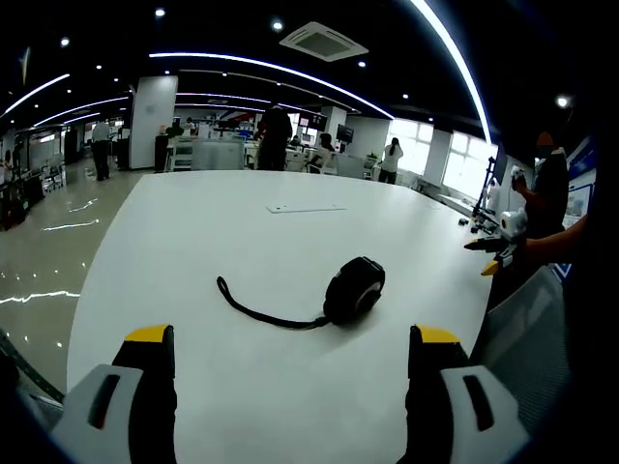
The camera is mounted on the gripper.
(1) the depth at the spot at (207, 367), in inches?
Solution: 6.4 inches
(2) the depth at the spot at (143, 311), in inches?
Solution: 7.6 inches
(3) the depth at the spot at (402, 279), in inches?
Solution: 14.8 inches
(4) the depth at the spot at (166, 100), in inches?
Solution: 135.6 inches
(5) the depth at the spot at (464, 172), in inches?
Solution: 154.8 inches
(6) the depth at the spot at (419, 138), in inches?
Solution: 194.4 inches
